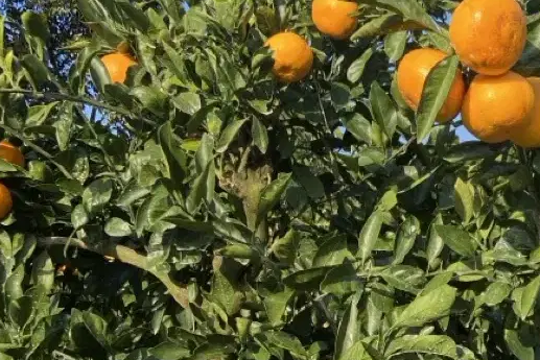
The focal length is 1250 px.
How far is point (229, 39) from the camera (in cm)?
134.5
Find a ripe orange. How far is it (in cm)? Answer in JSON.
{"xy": [489, 31], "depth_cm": 103.8}
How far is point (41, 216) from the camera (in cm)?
144.1
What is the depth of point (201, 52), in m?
1.371
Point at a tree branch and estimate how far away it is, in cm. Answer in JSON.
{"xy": [126, 259], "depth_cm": 132.7}
